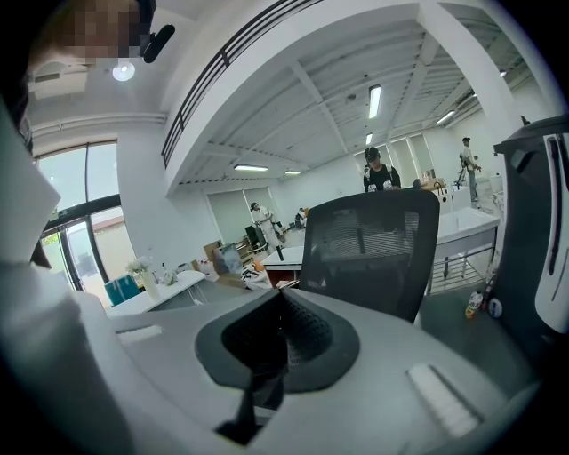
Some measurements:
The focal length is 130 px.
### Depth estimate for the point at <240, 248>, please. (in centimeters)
440.7 cm.

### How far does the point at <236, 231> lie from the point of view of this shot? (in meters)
4.652 m.

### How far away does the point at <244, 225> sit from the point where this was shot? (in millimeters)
5001 mm.

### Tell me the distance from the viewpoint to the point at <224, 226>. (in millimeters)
4336 mm.

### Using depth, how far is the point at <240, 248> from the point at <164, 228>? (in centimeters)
238.7 cm.

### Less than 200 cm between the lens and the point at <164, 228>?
No.

